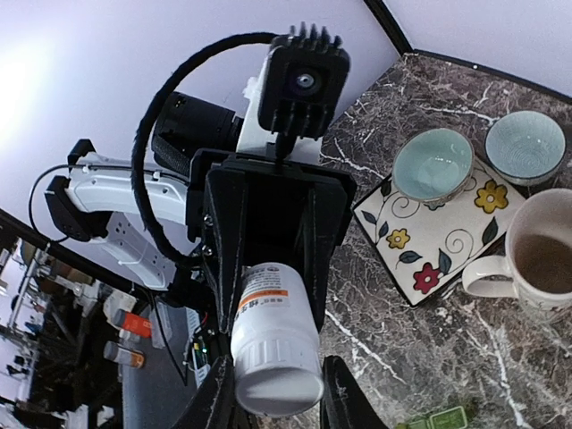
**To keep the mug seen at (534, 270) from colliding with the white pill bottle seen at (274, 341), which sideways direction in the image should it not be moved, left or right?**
left

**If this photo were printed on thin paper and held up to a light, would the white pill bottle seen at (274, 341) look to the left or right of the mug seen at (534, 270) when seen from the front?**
left

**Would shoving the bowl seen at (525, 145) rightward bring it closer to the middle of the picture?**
no

